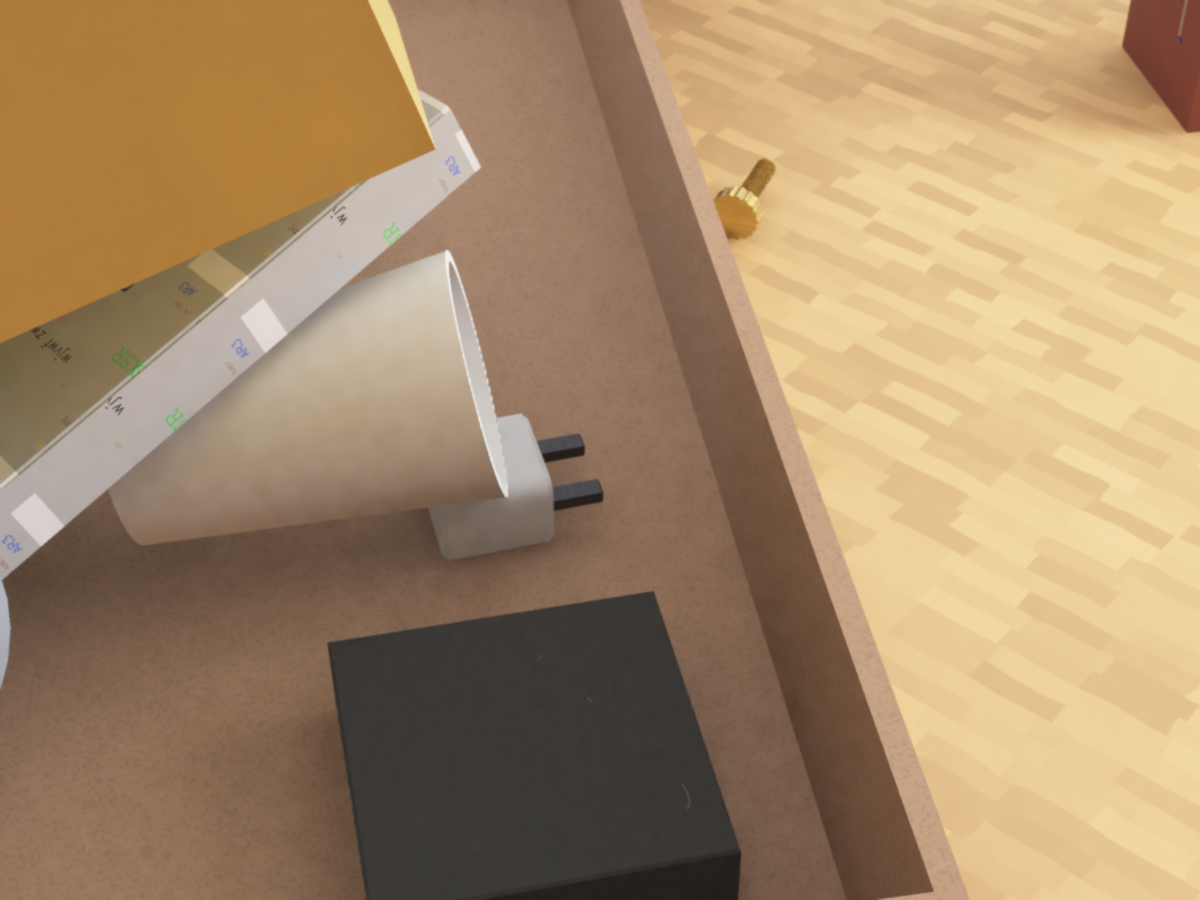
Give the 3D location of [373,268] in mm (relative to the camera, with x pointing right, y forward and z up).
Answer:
(-81, 711, 65)

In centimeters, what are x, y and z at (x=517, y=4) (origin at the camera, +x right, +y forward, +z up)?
(-3.5, 85.6, 19.2)

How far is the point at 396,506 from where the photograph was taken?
557 millimetres

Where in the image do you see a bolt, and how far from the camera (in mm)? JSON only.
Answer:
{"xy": [744, 202], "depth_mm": 716}

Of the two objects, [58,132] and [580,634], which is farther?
[580,634]

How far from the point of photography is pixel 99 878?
0.511m

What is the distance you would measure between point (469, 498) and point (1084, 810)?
18.7 cm

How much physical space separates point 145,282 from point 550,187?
0.242m

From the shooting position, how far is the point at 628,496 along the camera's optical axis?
2.031ft

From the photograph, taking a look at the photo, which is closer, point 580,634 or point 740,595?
point 580,634

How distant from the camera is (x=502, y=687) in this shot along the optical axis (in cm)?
52.2

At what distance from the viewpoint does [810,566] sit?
50.3 cm

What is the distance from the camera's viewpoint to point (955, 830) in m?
0.525

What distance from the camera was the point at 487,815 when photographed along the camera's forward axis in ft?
1.609

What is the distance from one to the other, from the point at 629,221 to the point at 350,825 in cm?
28.8

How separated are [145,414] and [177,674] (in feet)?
0.275

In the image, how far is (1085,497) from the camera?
0.622 meters

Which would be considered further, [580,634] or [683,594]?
[683,594]
